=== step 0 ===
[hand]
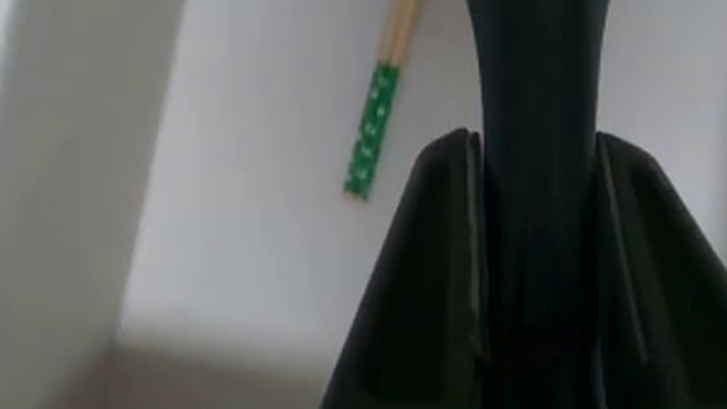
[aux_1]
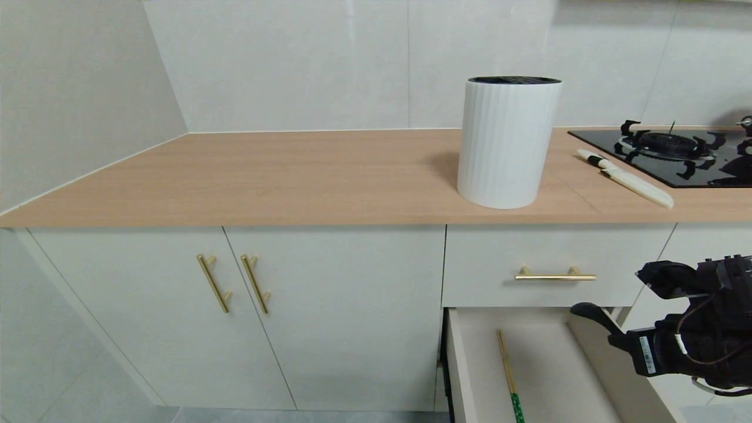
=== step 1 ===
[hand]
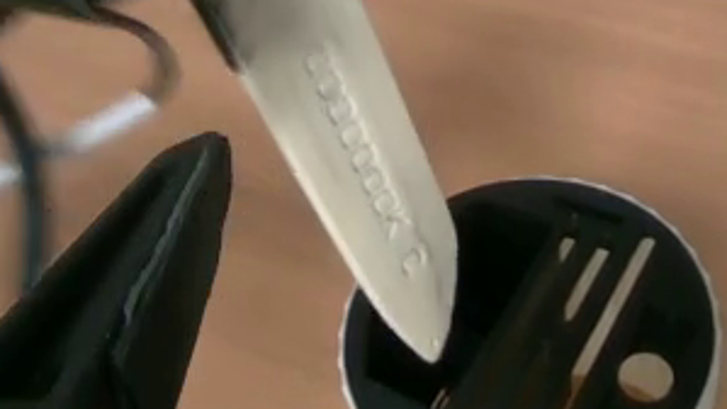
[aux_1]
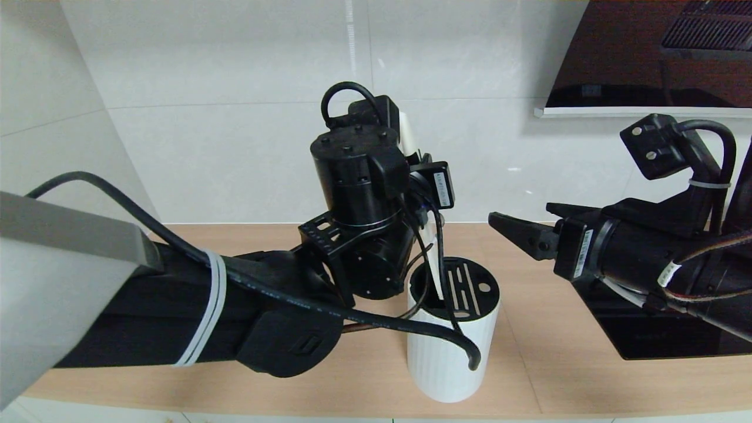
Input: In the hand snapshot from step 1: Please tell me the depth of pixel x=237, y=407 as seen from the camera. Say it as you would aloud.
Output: Fifty-six centimetres.
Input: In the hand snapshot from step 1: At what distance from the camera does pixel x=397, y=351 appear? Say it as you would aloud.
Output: Thirty-two centimetres.
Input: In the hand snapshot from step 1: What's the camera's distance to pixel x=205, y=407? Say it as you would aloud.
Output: Fifty-six centimetres.
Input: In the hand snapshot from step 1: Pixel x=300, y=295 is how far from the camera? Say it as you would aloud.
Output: Sixty centimetres.
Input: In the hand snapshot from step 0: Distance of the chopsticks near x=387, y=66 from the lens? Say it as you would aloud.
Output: Forty-three centimetres.
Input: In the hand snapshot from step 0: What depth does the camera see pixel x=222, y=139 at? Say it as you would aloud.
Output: Forty-five centimetres.
